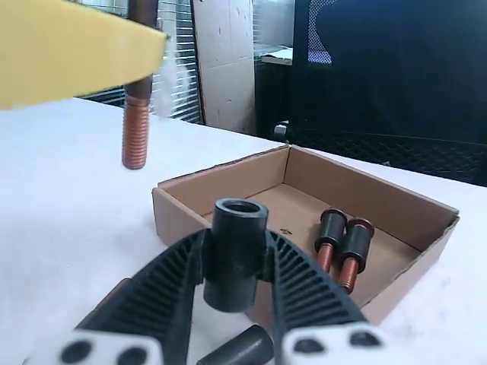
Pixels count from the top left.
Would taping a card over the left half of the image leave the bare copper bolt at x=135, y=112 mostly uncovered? No
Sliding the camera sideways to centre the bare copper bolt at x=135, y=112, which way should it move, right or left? Left
